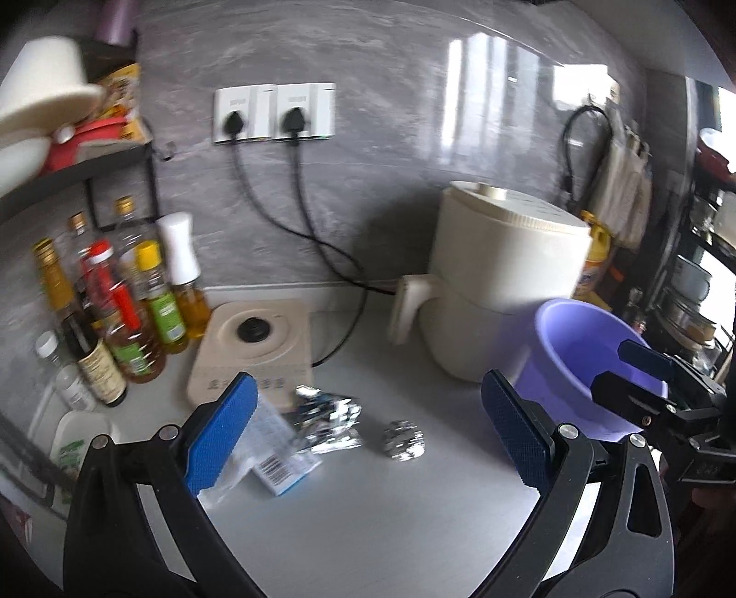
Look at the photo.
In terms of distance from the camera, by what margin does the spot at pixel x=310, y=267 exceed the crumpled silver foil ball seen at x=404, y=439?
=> 21.4 centimetres farther.
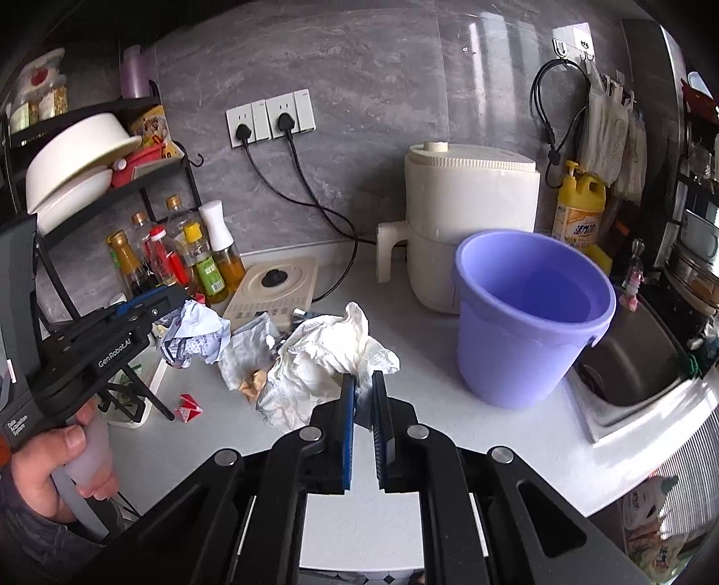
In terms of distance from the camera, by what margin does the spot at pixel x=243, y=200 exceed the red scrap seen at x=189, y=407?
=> 19.1 centimetres farther.
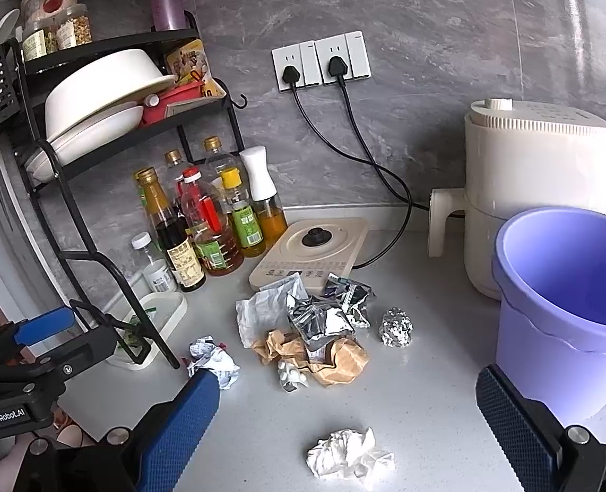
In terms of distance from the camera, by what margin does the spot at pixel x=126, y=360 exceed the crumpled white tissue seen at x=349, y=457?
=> 20.4 centimetres farther.
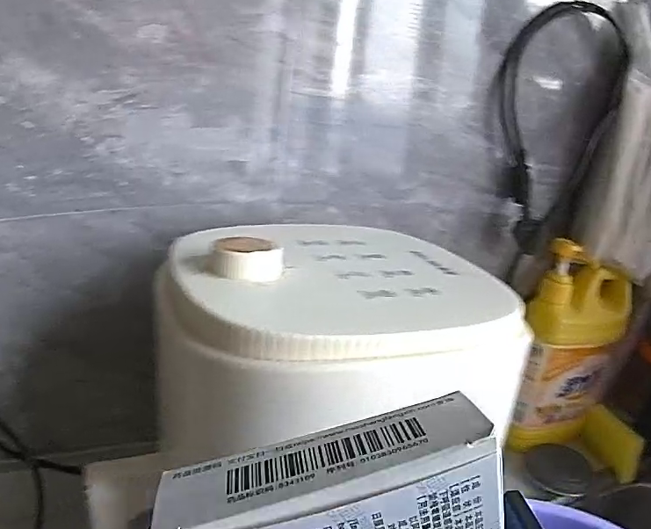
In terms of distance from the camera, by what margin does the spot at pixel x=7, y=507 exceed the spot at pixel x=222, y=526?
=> 30.3 centimetres farther.
